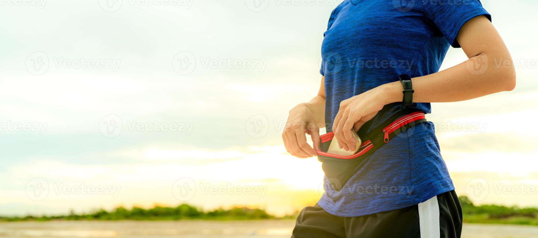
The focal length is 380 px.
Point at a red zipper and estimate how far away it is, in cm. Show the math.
Location: (400, 124)
Opposite edges: (383, 136), (423, 112)
Apparent size = sqrt((423 - 383)^2 + (136 - 112)^2) = 47 px
Actual size ≈ 9.3 cm
Depth = focal length * actual size / apparent size = 380 * 9.3 / 47 = 75.2 cm
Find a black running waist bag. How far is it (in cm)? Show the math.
Location: (367, 147)
Opposite edges: (323, 171), (421, 110)
Apparent size = sqrt((421 - 323)^2 + (171 - 110)^2) = 115 px
Actual size ≈ 23.5 cm
Depth = focal length * actual size / apparent size = 380 * 23.5 / 115 = 77.7 cm
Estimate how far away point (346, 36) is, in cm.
85.7
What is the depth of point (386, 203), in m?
0.74
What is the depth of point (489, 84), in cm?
69.5
